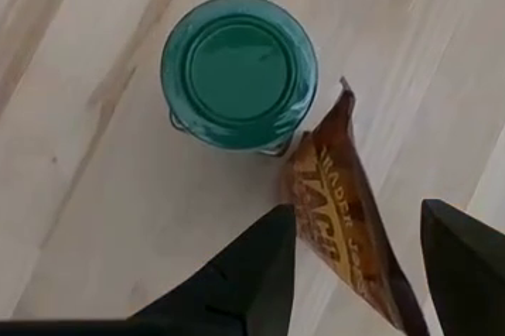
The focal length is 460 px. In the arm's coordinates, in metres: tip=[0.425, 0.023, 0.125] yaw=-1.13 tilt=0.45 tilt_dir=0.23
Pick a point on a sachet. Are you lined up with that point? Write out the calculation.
Sachet: at (352, 244)
Spot straight below the gripper: (334, 212)
Error right in the picture ~ 0.006 m
Error up in the picture ~ -0.009 m
Picture right, in the arm's axes = (cos(yaw), sin(yaw)) = (cos(-1.13), sin(-1.13)) = (0.427, -0.904)
Picture up, in the arm's axes = (-sin(yaw), cos(yaw)) = (0.904, 0.427)
Move = error right * picture right + error up * picture up = 0.006 * (0.427, -0.904) + (-0.009) * (0.904, 0.427) = (-0.006, -0.009) m
New position = tip + move = (0.425, 0.023) + (-0.006, -0.009) = (0.419, 0.014) m
Length of the move = sqrt((-0.006)**2 + (-0.009)**2) = 0.011 m
Lined up (within 0.02 m)? 0.011 < 0.02, so yes
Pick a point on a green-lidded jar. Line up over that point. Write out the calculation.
Green-lidded jar: at (238, 72)
Spot straight below the gripper: (334, 212)
Error right in the picture ~ -0.028 m
Error up in the picture ~ 0.041 m
Picture right, in the arm's axes = (cos(yaw), sin(yaw)) = (cos(-1.13), sin(-1.13)) = (0.427, -0.904)
Picture up, in the arm's axes = (-sin(yaw), cos(yaw)) = (0.904, 0.427)
Move = error right * picture right + error up * picture up = -0.028 * (0.427, -0.904) + 0.041 * (0.904, 0.427) = (0.025, 0.043) m
New position = tip + move = (0.425, 0.023) + (0.025, 0.043) = (0.450, 0.066) m
Length of the move = sqrt(0.025**2 + 0.043**2) = 0.050 m
Already lined up (within 0.02 m)? 0.050 >= 0.02, so no
